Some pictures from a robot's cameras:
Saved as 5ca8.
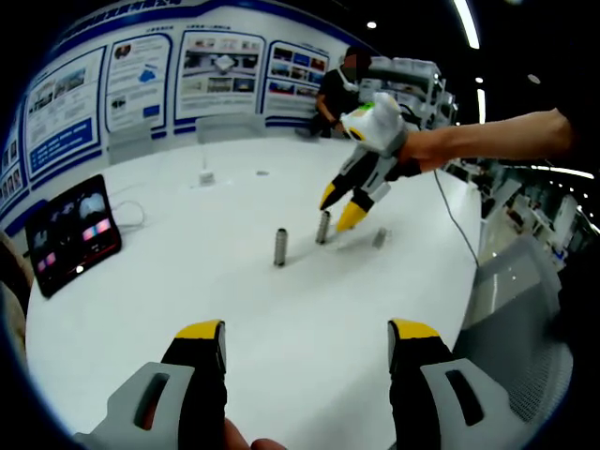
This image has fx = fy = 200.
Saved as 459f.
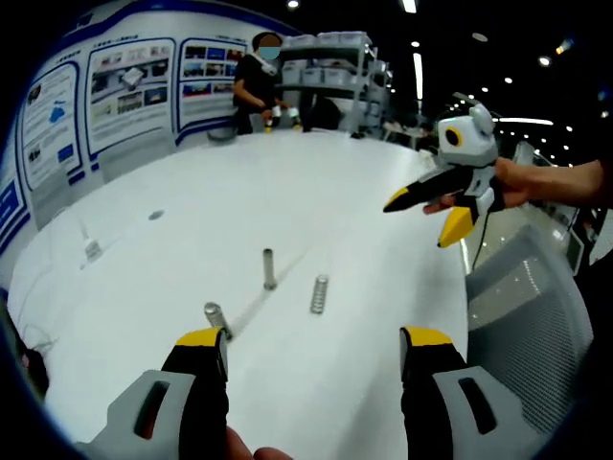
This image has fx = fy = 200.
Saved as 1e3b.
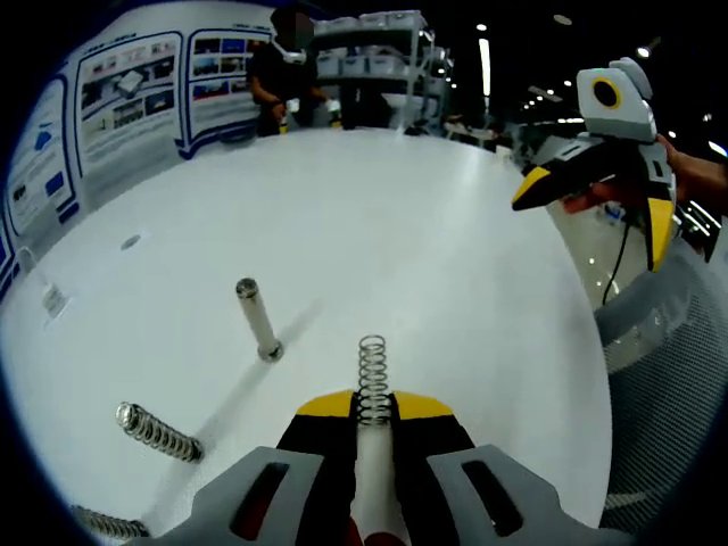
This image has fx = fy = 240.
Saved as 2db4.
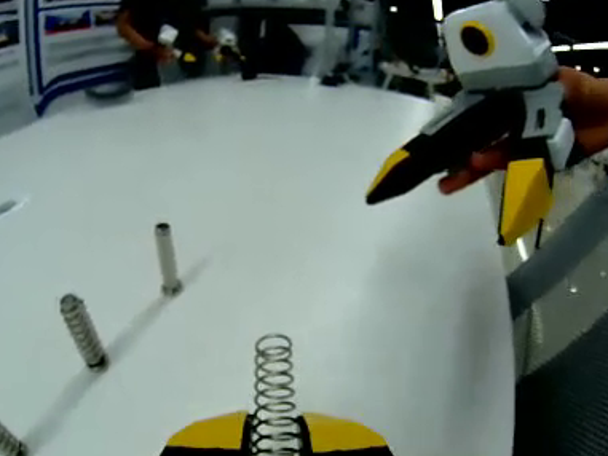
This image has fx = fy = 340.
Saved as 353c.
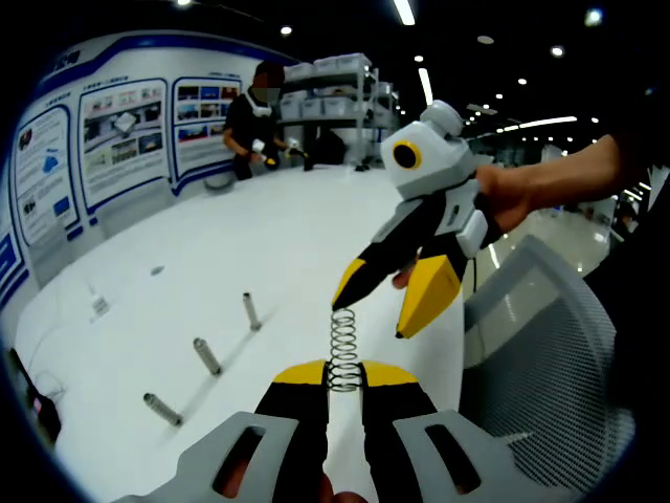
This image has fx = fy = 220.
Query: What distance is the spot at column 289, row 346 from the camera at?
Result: 25.5 centimeters
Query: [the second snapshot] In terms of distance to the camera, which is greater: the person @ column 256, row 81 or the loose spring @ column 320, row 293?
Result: The person
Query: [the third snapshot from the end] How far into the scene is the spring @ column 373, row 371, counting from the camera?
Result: 13.4 centimeters
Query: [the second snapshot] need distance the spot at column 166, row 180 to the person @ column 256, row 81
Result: 99.2 centimeters
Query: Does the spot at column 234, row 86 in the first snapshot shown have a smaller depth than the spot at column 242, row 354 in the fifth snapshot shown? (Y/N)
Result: N
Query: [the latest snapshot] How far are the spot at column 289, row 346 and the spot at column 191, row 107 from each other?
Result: 246.3 centimeters
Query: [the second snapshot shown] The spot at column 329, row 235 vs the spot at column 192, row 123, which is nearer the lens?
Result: The spot at column 329, row 235
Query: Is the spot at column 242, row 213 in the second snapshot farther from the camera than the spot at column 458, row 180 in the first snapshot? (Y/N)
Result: N
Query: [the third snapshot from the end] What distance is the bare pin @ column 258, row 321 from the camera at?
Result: 11.4 centimeters
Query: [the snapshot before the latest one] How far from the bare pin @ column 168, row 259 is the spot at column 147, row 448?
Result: 13.1 centimeters
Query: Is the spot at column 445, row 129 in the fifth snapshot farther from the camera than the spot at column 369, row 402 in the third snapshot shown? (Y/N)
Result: Y
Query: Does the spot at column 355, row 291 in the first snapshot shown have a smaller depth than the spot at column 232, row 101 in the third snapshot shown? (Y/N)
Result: Y
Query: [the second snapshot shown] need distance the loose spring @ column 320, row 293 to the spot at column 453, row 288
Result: 21.6 centimeters
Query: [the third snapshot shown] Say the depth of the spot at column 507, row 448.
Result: 9.7 centimeters
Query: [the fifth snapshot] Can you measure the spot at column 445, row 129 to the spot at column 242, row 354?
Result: 32.0 centimeters
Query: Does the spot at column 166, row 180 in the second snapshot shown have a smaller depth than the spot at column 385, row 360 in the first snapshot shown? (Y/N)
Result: N
